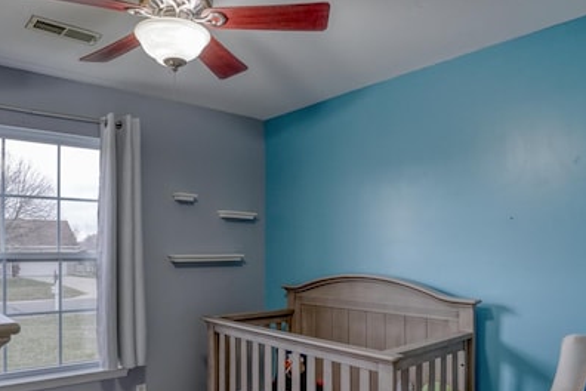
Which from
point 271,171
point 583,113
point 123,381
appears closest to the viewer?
point 583,113

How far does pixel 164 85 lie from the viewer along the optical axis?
9.98ft

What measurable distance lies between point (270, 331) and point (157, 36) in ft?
5.34

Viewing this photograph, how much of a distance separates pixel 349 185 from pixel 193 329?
1.50 meters

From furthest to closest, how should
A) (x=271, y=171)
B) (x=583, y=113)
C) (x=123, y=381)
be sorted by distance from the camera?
(x=271, y=171) → (x=123, y=381) → (x=583, y=113)

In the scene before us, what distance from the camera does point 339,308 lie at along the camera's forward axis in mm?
3091

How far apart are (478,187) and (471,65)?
0.66m

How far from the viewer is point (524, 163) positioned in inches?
98.6

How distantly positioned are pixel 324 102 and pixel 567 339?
2078 mm

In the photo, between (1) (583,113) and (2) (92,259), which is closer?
(1) (583,113)

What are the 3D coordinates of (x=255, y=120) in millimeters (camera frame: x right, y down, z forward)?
(-322, -596, 3871)

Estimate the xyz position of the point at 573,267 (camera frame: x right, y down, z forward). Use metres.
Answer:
(1.26, 0.34, 2.30)

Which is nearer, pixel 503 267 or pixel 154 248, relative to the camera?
pixel 503 267

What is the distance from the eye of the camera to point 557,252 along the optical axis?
2358 millimetres

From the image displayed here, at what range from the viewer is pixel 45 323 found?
2652 mm

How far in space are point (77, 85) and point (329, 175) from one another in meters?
1.77

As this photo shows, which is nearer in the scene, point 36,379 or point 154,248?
point 36,379

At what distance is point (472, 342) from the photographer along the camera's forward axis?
97.9 inches

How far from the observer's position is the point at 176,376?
312 centimetres

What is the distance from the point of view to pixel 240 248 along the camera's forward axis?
11.9 ft

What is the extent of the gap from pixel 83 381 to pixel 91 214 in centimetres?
106

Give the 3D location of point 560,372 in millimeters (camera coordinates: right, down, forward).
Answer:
(1103, 746, 2056)

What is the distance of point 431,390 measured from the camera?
2.17 m
